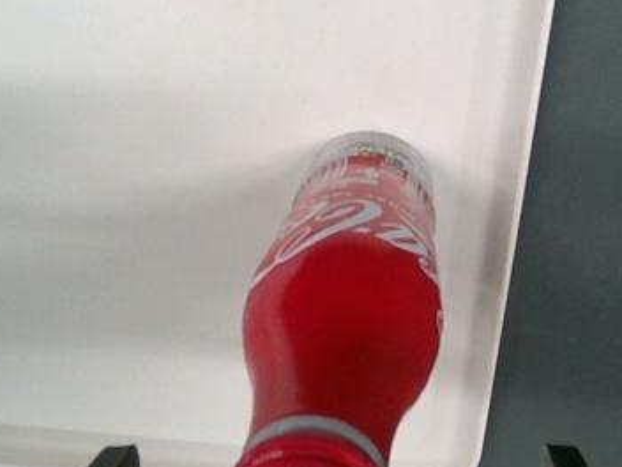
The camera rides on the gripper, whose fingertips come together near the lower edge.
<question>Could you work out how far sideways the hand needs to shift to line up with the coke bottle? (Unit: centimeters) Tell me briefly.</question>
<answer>About 0.2 centimeters right, I think.</answer>
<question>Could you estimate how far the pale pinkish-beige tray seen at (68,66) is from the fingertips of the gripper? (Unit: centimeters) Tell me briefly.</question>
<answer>Distance is 19.3 centimeters.</answer>
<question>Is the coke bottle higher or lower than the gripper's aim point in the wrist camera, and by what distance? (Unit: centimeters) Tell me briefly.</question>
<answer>Move 3.0 centimeters up.</answer>
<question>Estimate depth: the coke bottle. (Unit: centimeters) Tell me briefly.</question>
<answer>Its depth is about 15.0 centimeters.</answer>
